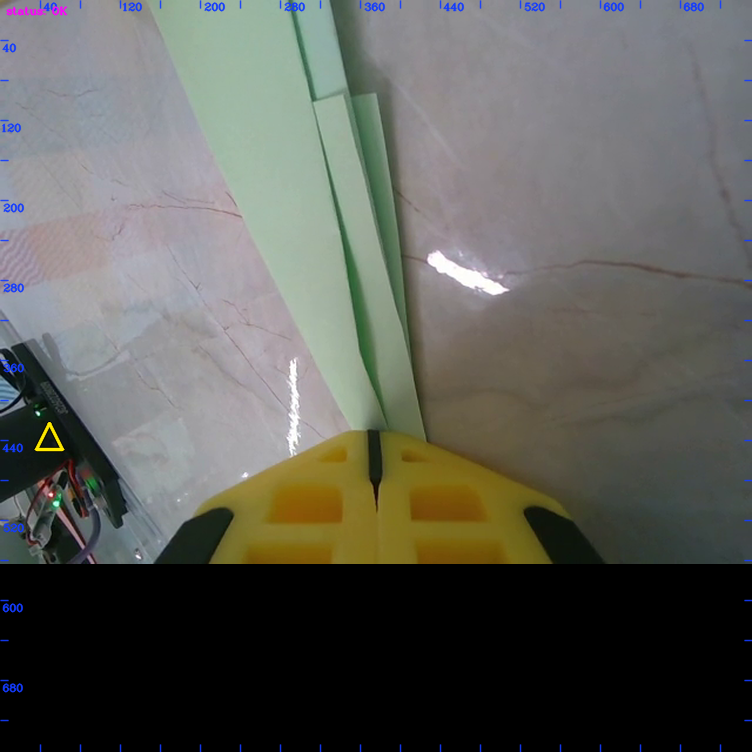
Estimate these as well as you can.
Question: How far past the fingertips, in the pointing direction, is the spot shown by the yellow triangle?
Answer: About 8.1 inches, forward only.

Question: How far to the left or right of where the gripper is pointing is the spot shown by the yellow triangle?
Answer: About 10.2 inches left, I think.

